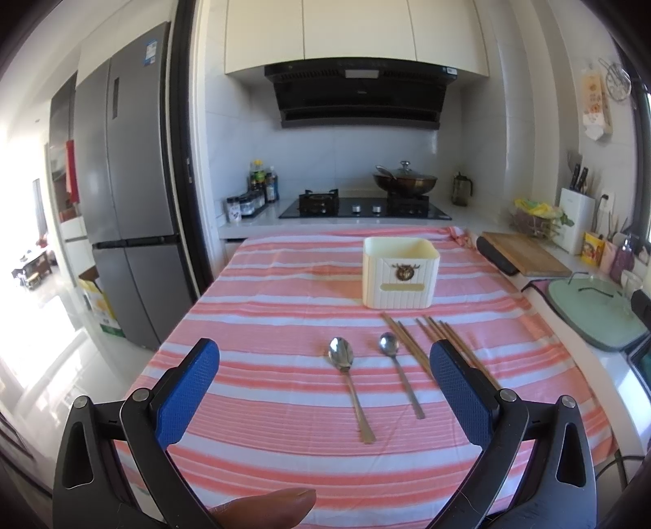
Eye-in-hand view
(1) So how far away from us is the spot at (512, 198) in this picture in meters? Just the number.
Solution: 0.882
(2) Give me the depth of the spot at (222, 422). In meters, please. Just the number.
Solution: 0.296
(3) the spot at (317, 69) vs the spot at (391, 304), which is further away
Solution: spot at (317, 69)
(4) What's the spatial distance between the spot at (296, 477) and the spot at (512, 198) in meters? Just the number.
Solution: 1.254
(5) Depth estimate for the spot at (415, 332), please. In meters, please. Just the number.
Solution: 0.466
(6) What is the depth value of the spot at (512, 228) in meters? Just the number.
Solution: 0.873
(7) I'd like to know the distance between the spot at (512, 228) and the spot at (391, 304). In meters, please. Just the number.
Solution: 0.808
